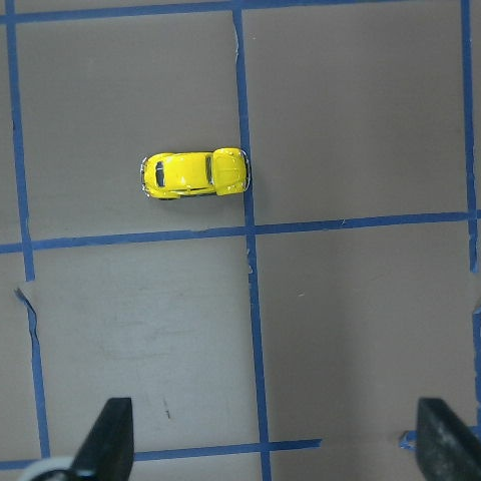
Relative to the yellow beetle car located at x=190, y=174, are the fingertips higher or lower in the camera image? Lower
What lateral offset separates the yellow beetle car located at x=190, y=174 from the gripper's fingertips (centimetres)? Left 5.9 centimeters
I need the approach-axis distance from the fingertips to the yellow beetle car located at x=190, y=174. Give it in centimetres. 31.1 centimeters
